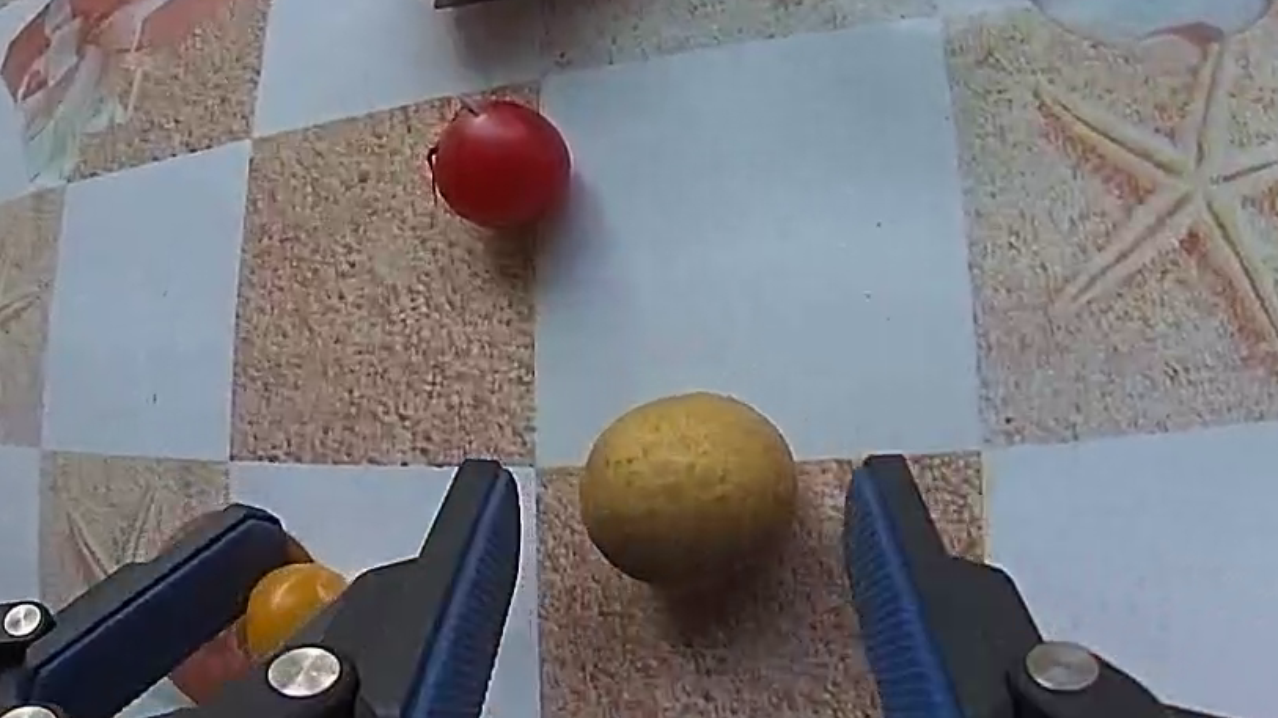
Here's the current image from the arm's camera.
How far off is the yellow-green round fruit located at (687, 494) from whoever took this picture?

4 in

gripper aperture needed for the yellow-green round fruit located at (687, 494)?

1 in

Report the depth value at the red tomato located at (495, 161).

6 in

